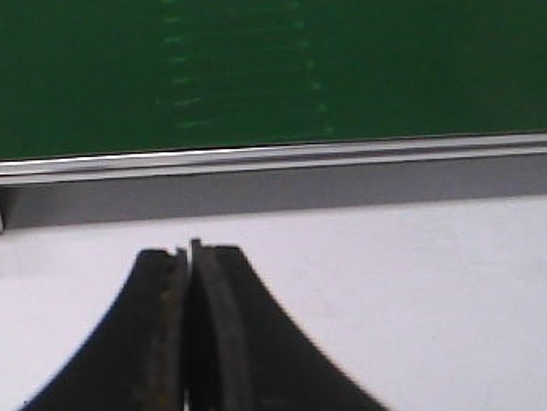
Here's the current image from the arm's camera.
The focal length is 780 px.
Give me the range from the camera to the surface at (303, 237).
A) 92.2 centimetres B) 45.7 centimetres C) 186.3 centimetres D) 376.4 centimetres
-> B)
Give me the range from the camera to the surface at (403, 211).
A) 47.5 centimetres B) 27.0 centimetres
-> A)
Give me the range from the camera to the surface at (389, 400).
A) 73.2 centimetres B) 42.1 centimetres C) 13.9 centimetres D) 24.2 centimetres
-> B)
Give me the range from the camera to the surface at (51, 357).
A) 26.1 centimetres B) 39.8 centimetres
-> B)
Give me the range from the camera to the surface at (341, 132).
A) 80.9 centimetres B) 40.8 centimetres C) 57.5 centimetres D) 113.8 centimetres
-> B)
Give me the range from the camera to the surface at (278, 380).
A) 18.4 centimetres B) 40.3 centimetres C) 8.4 centimetres D) 3.8 centimetres
-> C)
In this picture, how far from the camera is the surface at (194, 48)?
A) 6.7 centimetres B) 22.8 centimetres C) 42.0 centimetres D) 12.4 centimetres
-> C)
Tell me how far it is between the surface at (403, 211) and the surface at (341, 132).
A) 15.1 centimetres B) 8.9 centimetres C) 25.5 centimetres D) 5.2 centimetres
-> B)
